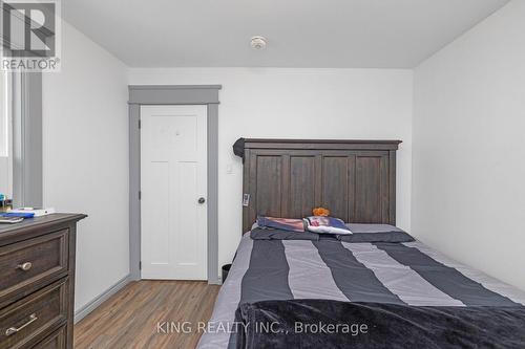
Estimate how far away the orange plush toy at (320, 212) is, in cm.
288.7
